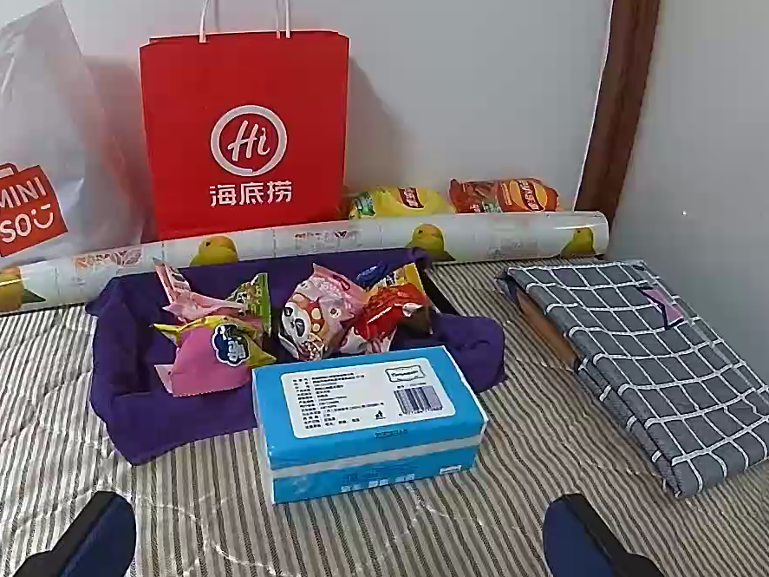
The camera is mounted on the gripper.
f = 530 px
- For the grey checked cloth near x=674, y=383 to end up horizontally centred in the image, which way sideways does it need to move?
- left
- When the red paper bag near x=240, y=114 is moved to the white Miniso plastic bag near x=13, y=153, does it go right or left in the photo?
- left
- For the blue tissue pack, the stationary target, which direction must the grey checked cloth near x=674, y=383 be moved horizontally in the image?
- left
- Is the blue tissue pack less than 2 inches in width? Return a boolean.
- false
